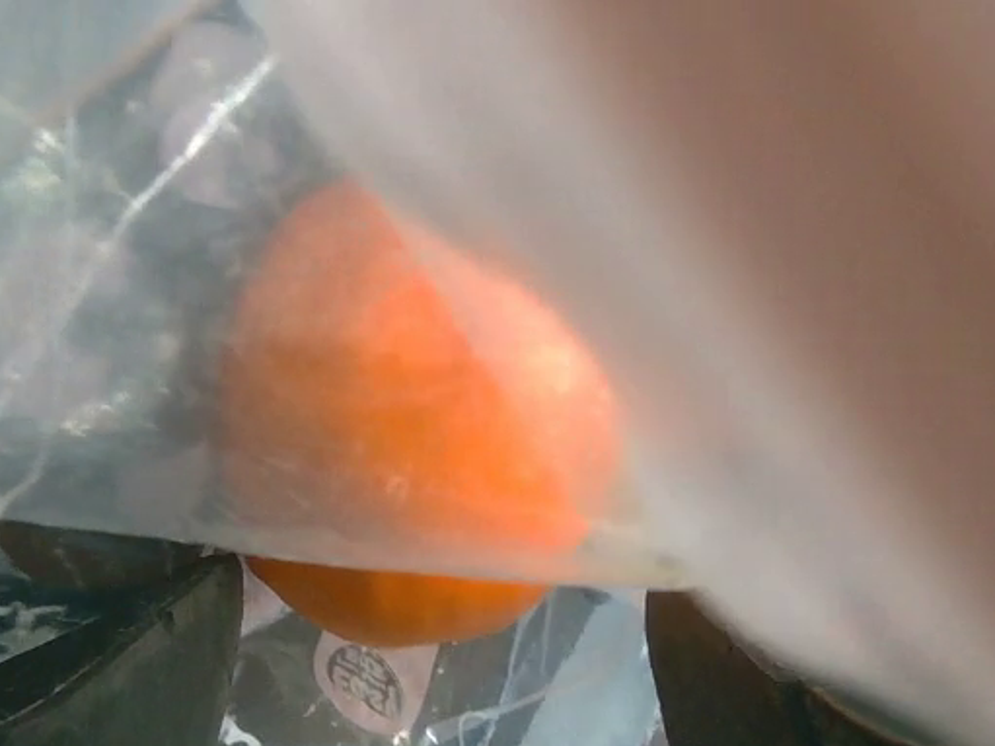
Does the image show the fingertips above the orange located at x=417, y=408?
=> No
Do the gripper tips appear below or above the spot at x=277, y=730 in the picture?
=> Above
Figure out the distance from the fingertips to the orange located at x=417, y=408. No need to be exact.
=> Approx. 3 cm
